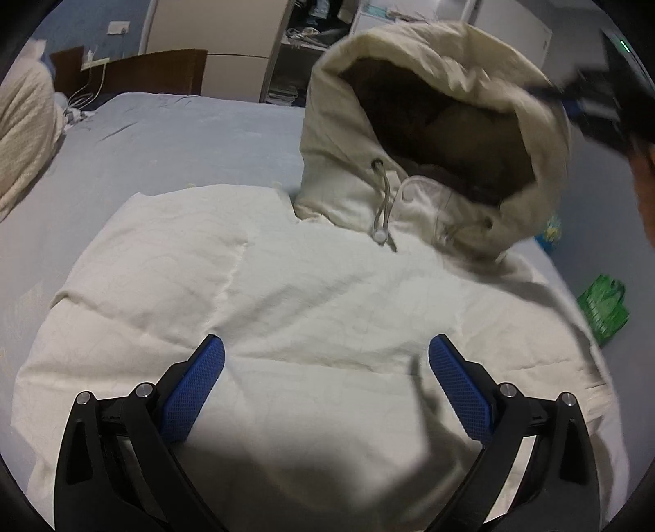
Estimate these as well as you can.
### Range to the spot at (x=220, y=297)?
roughly 14.9 centimetres

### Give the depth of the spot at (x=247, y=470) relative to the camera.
roughly 8.2 centimetres

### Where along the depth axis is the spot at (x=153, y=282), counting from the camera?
roughly 13.6 centimetres

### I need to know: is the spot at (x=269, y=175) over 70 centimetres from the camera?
nope

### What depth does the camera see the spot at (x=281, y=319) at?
roughly 14.8 centimetres

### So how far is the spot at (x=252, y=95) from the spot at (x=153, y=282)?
roughly 139.0 centimetres

